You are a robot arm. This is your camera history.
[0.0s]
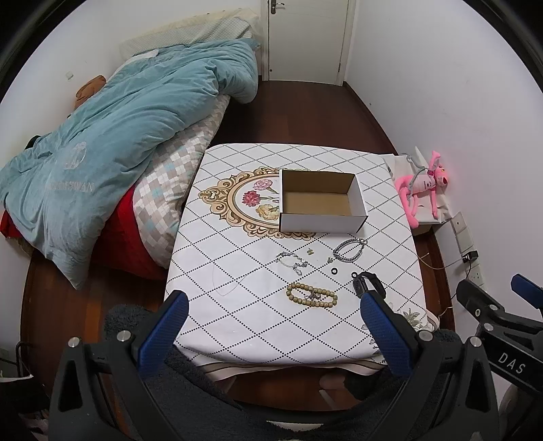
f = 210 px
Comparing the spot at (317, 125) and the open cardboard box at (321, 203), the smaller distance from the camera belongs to the open cardboard box at (321, 203).
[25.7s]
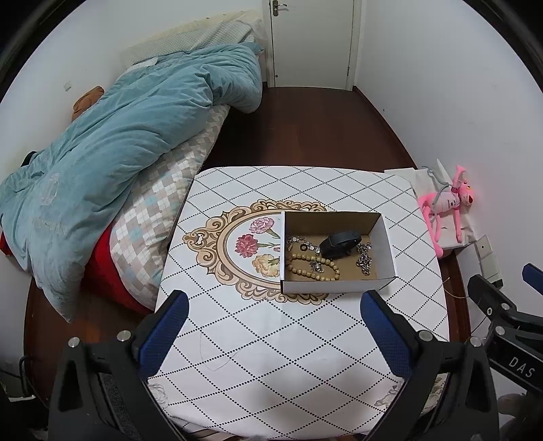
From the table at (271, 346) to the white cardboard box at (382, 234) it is 10.3 in.
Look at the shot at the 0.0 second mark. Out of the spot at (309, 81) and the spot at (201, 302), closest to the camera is the spot at (201, 302).
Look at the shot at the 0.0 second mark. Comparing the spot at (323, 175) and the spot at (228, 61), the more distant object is the spot at (228, 61).
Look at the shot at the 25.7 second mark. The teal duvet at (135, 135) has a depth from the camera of 14.6 in.
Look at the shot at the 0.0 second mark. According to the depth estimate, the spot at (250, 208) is 18.8 in from the camera.
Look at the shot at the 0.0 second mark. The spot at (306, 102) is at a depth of 64.5 in.
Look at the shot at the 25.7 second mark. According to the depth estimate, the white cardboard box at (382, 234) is 12.8 in from the camera.
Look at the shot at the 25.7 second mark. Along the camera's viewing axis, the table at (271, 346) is 11.5 in out.
